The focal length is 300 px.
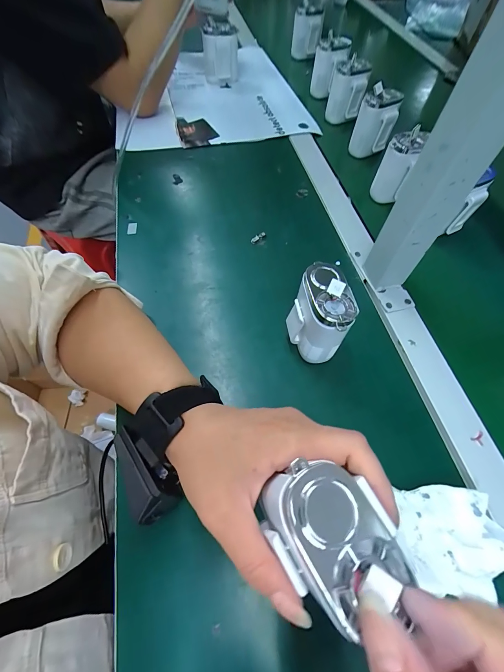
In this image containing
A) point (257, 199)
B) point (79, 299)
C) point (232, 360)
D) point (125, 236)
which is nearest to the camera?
point (79, 299)

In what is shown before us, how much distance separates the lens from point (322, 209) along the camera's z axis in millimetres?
424

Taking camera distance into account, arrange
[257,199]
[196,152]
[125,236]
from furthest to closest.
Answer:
1. [196,152]
2. [257,199]
3. [125,236]

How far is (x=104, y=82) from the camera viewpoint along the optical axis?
17.54 inches

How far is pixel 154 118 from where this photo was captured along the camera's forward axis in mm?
557

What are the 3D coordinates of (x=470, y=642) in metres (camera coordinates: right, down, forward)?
(0.071, 0.100, 0.097)

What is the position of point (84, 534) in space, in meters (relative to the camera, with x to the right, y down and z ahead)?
(-0.127, 0.151, 0.226)

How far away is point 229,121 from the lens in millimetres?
661

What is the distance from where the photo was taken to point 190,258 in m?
0.39

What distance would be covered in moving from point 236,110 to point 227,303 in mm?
533

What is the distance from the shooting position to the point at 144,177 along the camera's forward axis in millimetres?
466

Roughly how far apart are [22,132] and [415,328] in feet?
2.47

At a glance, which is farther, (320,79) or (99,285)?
(320,79)

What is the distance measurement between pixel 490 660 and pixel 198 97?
2.387 ft

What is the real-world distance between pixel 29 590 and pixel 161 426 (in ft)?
0.36

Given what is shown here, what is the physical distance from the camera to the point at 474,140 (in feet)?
0.70

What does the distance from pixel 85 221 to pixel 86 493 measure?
24.26 inches

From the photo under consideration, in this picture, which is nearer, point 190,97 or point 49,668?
point 49,668

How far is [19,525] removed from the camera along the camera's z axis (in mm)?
179

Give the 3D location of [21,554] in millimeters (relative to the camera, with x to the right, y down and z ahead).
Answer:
(-135, 128, 175)

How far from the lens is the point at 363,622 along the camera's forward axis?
10.4cm

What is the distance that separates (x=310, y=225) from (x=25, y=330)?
1.141 feet

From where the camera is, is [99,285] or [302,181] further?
[302,181]
